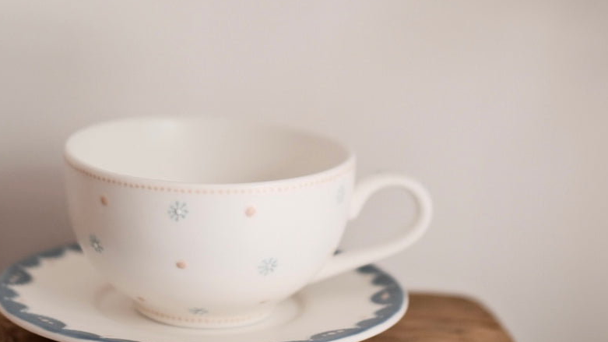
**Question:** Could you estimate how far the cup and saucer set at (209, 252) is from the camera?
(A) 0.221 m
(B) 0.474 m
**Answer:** B

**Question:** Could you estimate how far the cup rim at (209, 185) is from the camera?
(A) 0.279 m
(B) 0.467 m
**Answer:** B

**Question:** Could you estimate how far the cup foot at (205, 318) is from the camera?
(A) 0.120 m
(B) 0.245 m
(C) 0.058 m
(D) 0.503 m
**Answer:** D

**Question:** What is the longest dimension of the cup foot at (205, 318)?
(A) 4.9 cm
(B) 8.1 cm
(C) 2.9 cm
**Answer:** A

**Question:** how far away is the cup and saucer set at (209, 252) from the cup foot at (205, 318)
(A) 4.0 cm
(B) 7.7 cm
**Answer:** A

